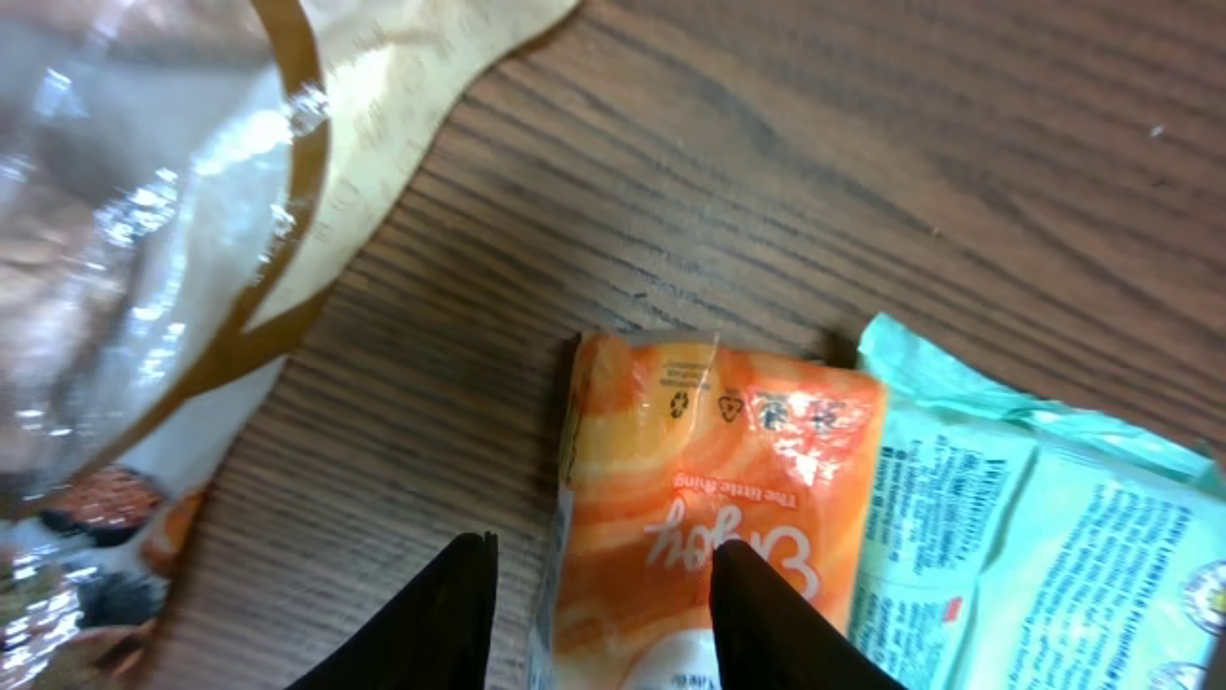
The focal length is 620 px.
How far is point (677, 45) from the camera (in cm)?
12.4
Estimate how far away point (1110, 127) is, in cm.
13.5
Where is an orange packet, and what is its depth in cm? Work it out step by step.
Pixel: (721, 439)
Opposite edges: (559, 502), (858, 550)
Size in the image = √((858 - 559)² + (550 - 502)²) = 303 px
True size ≈ 5.1 cm
Distance from the camera = focal length × true size / size in the image = 620 × 5.1 / 303 = 10.4 cm
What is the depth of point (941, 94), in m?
0.131
